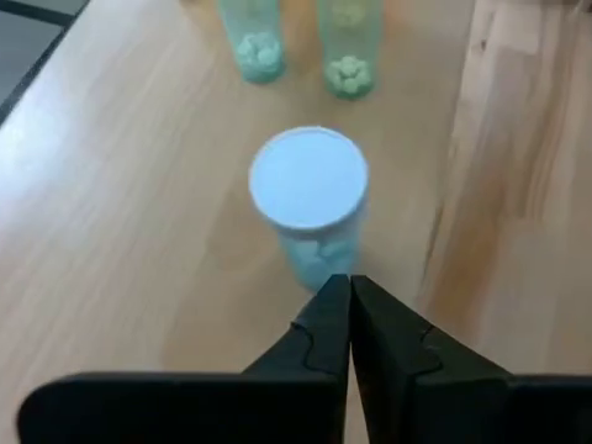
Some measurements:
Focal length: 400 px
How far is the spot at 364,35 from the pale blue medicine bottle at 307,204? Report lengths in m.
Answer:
Roughly 0.110 meters.
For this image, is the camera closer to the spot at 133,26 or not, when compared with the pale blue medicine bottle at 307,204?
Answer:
No.
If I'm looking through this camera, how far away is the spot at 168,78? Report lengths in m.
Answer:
Its depth is about 0.184 meters.
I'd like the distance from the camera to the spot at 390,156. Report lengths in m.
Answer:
I'd say 0.154 meters.
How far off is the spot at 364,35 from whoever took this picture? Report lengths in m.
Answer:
I'd say 0.162 meters.
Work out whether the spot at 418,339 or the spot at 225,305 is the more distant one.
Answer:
The spot at 225,305 is deeper.
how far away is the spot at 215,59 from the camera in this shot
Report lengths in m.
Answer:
Maybe 0.185 meters.
